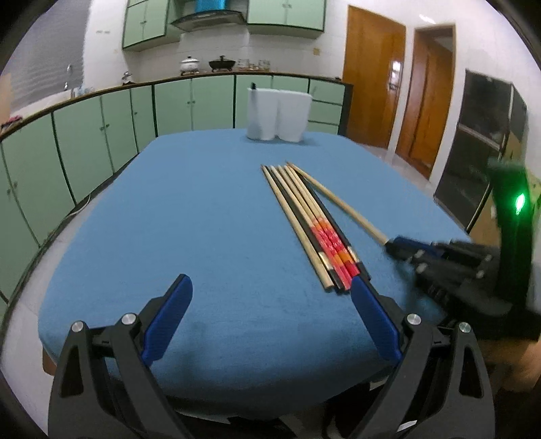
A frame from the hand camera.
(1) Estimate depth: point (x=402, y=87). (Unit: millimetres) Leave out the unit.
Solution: 2021
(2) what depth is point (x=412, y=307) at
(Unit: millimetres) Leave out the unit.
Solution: 142
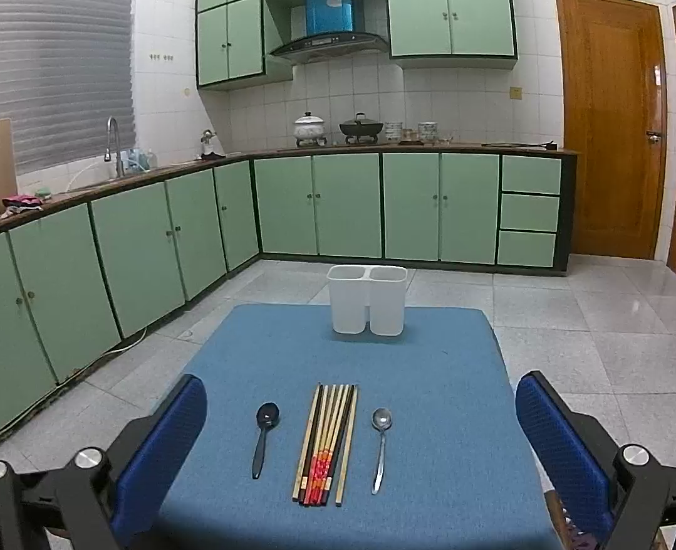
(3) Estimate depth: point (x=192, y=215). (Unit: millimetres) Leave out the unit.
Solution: 2110
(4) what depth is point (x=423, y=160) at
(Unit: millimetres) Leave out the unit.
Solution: 2230
